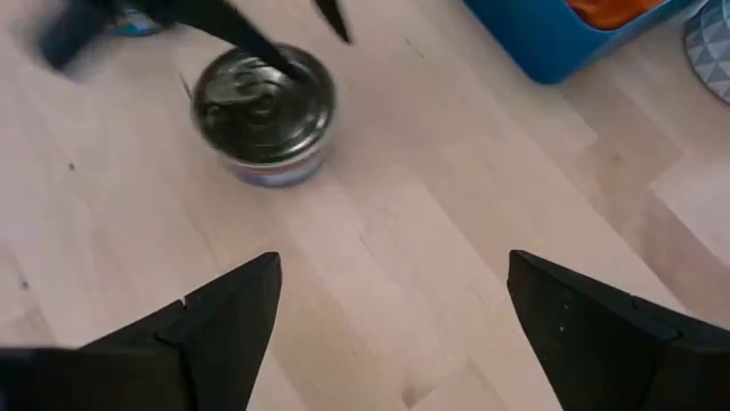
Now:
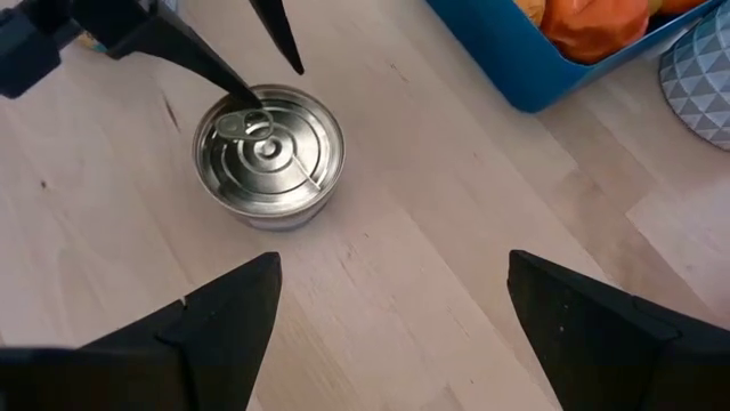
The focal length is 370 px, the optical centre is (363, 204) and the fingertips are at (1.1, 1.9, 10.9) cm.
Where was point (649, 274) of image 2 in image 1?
[674, 245]
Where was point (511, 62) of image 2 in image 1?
[530, 32]
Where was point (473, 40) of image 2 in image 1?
[491, 13]
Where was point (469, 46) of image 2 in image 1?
[487, 19]
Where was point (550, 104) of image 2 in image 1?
[570, 74]
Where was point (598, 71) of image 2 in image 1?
[621, 37]
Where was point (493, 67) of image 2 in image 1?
[511, 40]
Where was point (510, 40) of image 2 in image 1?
[529, 9]
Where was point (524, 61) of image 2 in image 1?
[543, 30]
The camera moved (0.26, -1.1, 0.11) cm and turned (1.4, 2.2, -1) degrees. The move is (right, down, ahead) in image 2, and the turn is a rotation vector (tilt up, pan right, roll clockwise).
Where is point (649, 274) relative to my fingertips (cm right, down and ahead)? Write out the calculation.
Match in image 1: (674, 245)
Lens distortion: small
Without the rotation = (674, 245) rotated by (-1.4, -2.2, 1) degrees = (651, 258)
Disparity in y = 258 − 274 = -16 px
Pixels from centre = 258 − 204 = 54 px
Depth = (focal length × move down − pixels from centre × move ahead) / disparity = (370 × (-1.1) − 54 × 0.11) / (-16) = (-407 − 5.94) / (-16) = -412.94 / (-16) = 25.8 cm
Right of the camera ≈ 20.2 cm
Down from the camera ≈ 4.9 cm
From the fingertips = (right, down, depth) − fingertips = (20.2, 4.9, 25.8) − (1.1, 1.9, 10.9) = (19.1, 3.0, 14.9) cm
Between the fingers? no
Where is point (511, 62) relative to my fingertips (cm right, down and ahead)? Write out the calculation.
Match in image 1: (530, 32)
Lens distortion: small
Without the rotation = (530, 32) rotated by (-1.4, -2.2, 1) degrees = (514, 48)
Disparity in y = 48 − 62 = -14 px
Pixels from centre = 48 − 204 = -156 px
Depth = (focal length × move down − pixels from centre × move ahead) / disparity = (370 × (-1.1) − (-156) × 0.11) / (-14) = (-407 − (-17.16)) / (-14) = -389.84 / (-14) = 27.8 cm
Right of the camera ≈ 11.3 cm
Down from the camera ≈ -10.8 cm
From the fingertips = (right, down, depth) − fingertips = (11.3, -10.8, 27.8) − (1.1, 1.9, 10.9) = (10.2, -12.7, 16.9) cm
Between the fingers? no
